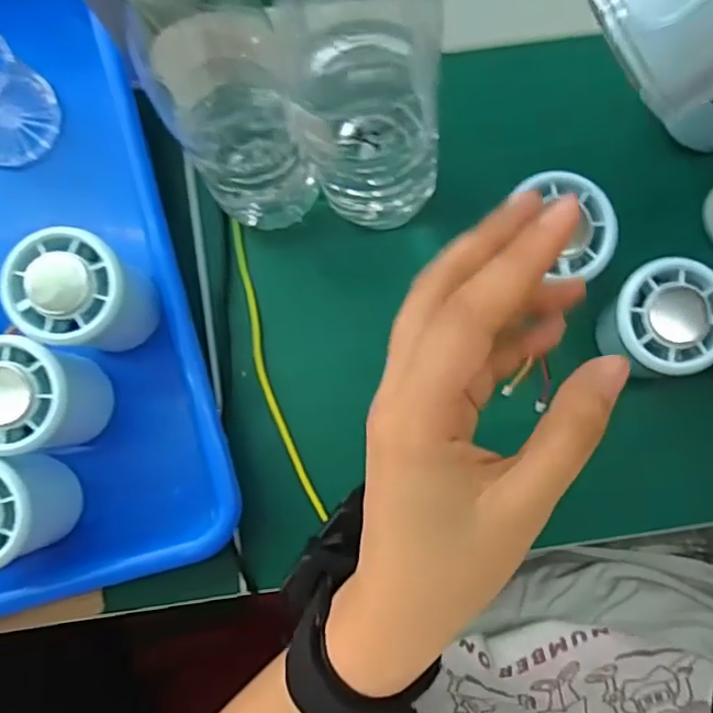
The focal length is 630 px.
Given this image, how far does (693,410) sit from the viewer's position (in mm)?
370

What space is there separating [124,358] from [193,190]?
0.344 ft

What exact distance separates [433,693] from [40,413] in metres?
0.234

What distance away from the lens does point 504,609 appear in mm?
416

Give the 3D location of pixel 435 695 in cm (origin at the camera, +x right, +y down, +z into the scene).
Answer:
(3.9, 16.7, 29.8)

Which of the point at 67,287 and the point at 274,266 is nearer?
the point at 67,287

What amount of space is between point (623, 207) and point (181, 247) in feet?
0.898

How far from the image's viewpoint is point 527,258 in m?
0.178

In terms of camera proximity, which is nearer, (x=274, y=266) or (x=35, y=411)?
(x=35, y=411)

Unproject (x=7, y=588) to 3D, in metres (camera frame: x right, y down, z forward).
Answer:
(-0.180, 0.123, 0.351)

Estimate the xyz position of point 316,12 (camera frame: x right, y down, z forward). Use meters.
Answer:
(-0.015, -0.145, 0.285)

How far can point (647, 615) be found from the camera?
394mm

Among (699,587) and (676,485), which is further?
(699,587)

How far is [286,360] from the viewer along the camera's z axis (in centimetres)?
38.1

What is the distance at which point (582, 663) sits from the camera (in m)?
0.319

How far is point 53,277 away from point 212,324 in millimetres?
86

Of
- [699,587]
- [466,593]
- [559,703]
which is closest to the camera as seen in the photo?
[466,593]

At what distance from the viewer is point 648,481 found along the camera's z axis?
38.4 centimetres

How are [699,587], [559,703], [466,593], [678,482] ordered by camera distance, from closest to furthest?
[466,593] → [559,703] → [678,482] → [699,587]

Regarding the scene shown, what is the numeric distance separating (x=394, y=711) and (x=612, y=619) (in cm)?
23.4

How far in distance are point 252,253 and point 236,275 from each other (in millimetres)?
16

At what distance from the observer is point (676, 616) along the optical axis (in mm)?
401

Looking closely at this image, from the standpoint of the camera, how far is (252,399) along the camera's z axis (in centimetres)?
37.8
